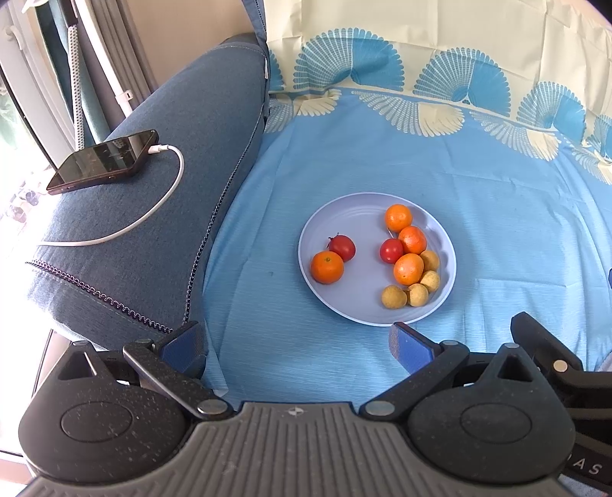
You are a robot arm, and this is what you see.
Checking: how far is the pale blue plate located at x=337, y=294 from the phone located at x=103, y=163? Roughly is fine. Don't use digits.

thirty-one centimetres

Quick one: depth of the phone located at x=103, y=163? Roughly is fine. Don't use digits.

twenty-five centimetres

I'm trying to figure out if the surface at x=248, y=48 or the red fruit located at x=343, y=248 is closer to the camera. Which?

the red fruit located at x=343, y=248

